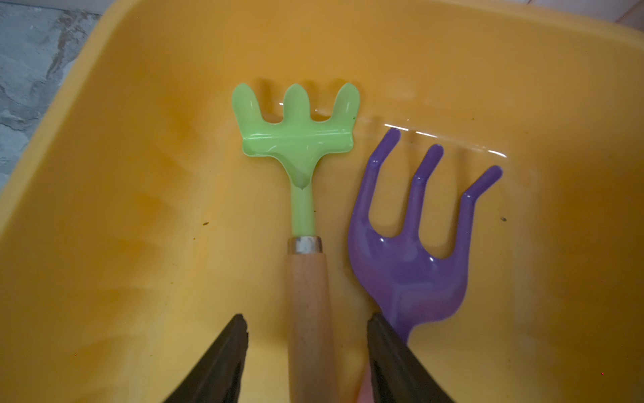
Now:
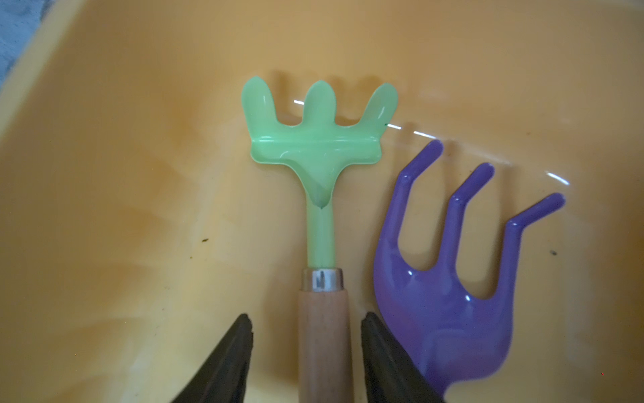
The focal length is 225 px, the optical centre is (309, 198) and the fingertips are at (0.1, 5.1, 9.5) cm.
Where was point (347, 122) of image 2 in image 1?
[322, 118]
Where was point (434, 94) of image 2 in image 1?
[392, 91]
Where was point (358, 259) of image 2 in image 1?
[337, 234]
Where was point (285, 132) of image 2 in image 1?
[271, 129]
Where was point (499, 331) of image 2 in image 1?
[456, 283]
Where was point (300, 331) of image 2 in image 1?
[286, 286]
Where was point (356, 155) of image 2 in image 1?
[332, 146]
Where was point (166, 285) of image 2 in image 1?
[174, 262]
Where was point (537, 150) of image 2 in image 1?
[481, 132]
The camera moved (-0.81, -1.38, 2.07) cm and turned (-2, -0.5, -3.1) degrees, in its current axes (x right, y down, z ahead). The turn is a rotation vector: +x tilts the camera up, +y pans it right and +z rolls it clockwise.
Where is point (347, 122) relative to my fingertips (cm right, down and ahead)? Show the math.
Match in image 1: (322, 118)
Lens distortion: small
With the camera's turn undone = (322, 118) rotated by (2, 0.5, 3.1) degrees = (329, 110)
Disparity in x = 329 - 347 = -18 px
Pixels from centre = 329 - 309 = 20 px
Depth = (focal length * move right - pixels from centre * move ahead) / disparity = (225 * (-0.81) - 20 * 2.07) / (-18) = (-182.25 - 41.4) / (-18) = -223.65 / (-18) = 12.4 cm
Right of the camera ≈ 2.1 cm
Down from the camera ≈ -3.9 cm
Offset = (right, down, depth) - fingertips = (2.1, -3.9, 12.4) - (0.1, 5.1, 9.5) = (2.0, -9.0, 2.9) cm
Is that point where the fingertips would close? no
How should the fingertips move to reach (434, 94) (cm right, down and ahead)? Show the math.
Match in image 1: (392, 91)
Lens distortion: small
With the camera's turn undone = (392, 91) rotated by (2, 0.5, 3.1) degrees = (402, 86)
Disparity in x = 402 - 434 = -32 px
Pixels from centre = 402 - 309 = 93 px
Depth = (focal length * move right - pixels from centre * move ahead) / disparity = (225 * (-0.81) - 93 * 2.07) / (-32) = (-182.25 - 192.51) / (-32) = -374.76 / (-32) = 11.7 cm
Right of the camera ≈ 6.6 cm
Down from the camera ≈ -5.1 cm
Offset = (right, down, depth) - fingertips = (6.6, -5.1, 11.7) - (0.1, 5.1, 9.5) = (6.5, -10.2, 2.2) cm
Is that point where the fingertips would close? no
